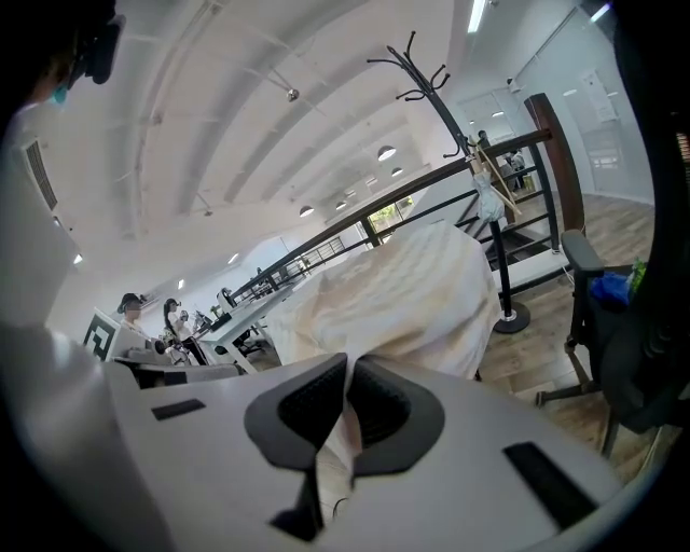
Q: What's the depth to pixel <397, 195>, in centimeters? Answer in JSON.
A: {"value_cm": 103.2}
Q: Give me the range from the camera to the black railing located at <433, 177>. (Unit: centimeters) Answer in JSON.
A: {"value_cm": 89.9}
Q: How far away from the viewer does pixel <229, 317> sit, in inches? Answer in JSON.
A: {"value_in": 60.1}
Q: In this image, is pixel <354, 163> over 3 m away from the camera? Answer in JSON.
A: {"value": true}
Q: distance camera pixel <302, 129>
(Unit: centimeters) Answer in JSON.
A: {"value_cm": 303.7}
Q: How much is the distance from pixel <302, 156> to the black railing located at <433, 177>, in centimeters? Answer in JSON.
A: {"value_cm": 447.5}
